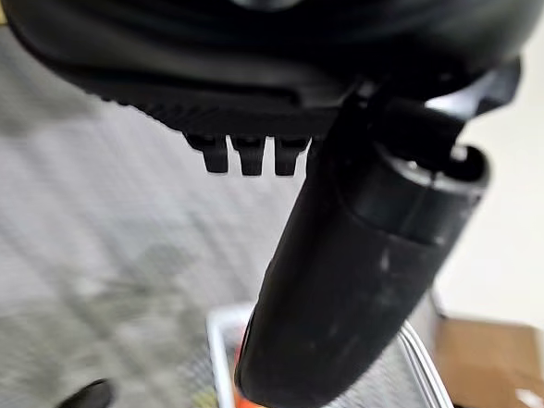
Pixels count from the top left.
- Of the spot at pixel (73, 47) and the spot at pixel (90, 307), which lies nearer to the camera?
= spot at pixel (73, 47)
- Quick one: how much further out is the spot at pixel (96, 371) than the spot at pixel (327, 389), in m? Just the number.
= 0.485
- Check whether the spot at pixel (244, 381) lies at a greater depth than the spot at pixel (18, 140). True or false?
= false
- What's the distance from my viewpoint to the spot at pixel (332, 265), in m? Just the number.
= 0.060
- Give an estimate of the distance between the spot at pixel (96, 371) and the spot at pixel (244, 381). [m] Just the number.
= 0.648
